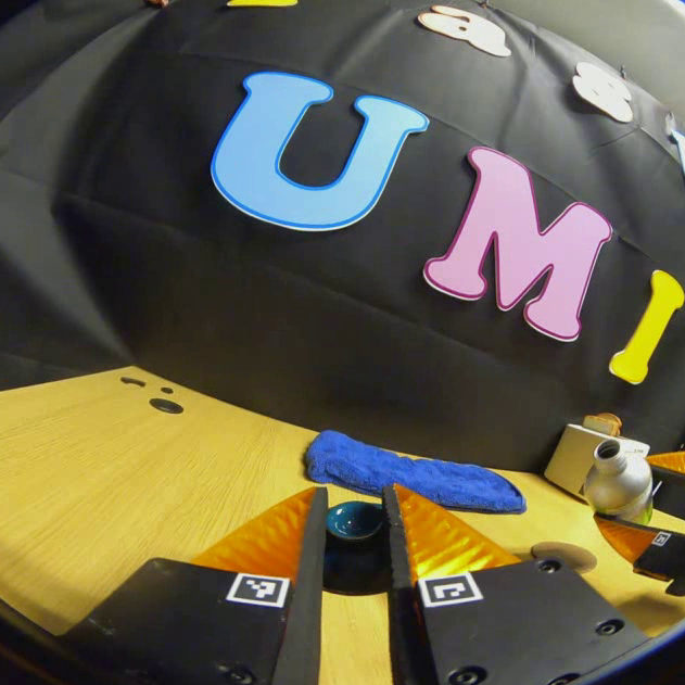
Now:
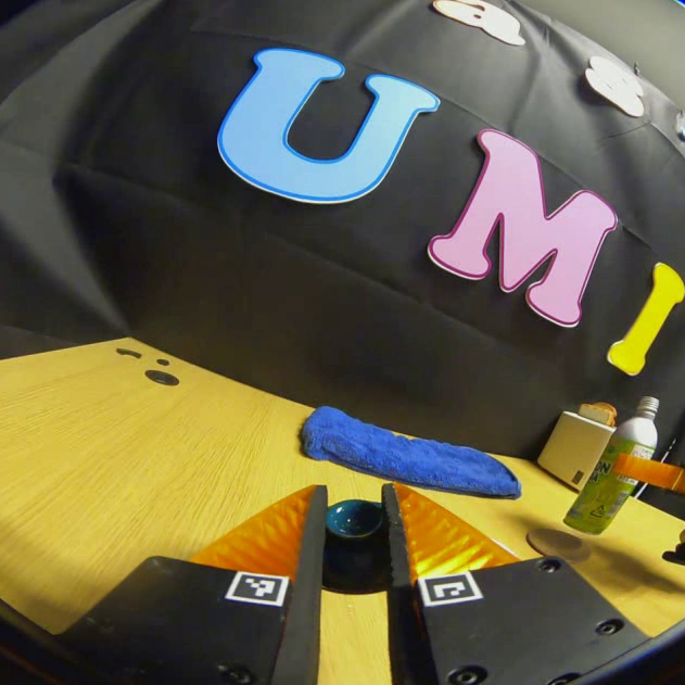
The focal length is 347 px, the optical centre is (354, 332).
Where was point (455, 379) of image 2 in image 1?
[456, 398]
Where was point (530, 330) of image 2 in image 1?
[529, 346]
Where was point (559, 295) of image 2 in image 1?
[557, 310]
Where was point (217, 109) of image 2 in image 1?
[209, 136]
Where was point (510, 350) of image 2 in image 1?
[510, 367]
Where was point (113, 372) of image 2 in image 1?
[118, 401]
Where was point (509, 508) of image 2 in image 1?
[514, 523]
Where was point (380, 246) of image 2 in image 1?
[376, 271]
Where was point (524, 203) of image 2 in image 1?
[518, 220]
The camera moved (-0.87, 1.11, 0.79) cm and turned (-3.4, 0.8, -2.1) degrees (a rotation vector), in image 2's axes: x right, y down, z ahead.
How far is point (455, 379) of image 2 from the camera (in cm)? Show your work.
Match in image 1: (456, 398)
Lens distortion: too large to triangulate
Estimated depth ≈ 59.0 cm
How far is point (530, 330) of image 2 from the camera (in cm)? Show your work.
Match in image 1: (529, 346)
Lens distortion: too large to triangulate
Estimated depth ≈ 58.2 cm
